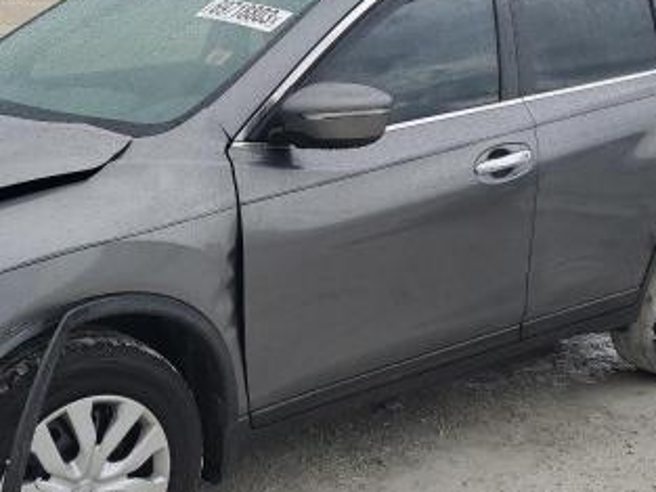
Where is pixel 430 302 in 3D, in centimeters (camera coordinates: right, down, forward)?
(31, 17, 365)

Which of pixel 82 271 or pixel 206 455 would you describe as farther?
pixel 206 455

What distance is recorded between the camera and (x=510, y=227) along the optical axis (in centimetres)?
383

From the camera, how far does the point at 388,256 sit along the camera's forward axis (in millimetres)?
3463

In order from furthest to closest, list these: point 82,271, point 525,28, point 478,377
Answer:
point 478,377
point 525,28
point 82,271

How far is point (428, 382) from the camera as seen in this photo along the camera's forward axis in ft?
12.5

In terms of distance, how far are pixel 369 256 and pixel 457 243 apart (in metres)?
0.38

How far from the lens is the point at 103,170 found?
2.91 meters

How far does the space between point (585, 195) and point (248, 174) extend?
1432 mm

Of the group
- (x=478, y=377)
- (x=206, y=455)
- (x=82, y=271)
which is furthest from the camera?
(x=478, y=377)

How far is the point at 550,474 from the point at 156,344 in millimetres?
1541

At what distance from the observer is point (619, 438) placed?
4.30m

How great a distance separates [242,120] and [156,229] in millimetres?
438

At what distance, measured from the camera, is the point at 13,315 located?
2.63 meters

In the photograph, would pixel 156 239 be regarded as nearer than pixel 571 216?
Yes

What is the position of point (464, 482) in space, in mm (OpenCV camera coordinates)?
(440, 770, 3862)

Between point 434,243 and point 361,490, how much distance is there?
0.83 m

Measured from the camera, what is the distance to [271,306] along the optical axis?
10.5 feet

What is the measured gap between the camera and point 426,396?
4.56 metres

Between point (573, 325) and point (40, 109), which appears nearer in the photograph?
point (40, 109)

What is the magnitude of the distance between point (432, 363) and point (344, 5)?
1.16 meters

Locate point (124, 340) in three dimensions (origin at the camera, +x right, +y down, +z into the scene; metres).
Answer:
(-0.51, 0.24, 2.89)

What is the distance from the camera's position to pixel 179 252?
2963 millimetres
